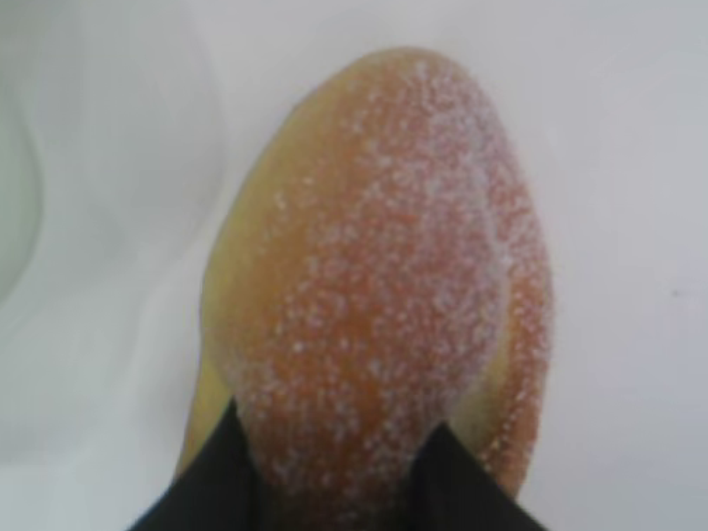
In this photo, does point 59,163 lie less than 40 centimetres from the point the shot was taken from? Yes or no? yes
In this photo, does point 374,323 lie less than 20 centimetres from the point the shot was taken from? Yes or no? yes
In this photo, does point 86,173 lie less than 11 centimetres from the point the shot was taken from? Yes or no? no
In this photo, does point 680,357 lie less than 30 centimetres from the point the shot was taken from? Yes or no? yes
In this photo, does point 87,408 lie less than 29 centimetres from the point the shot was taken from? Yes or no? yes
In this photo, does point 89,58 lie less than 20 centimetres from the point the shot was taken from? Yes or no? yes
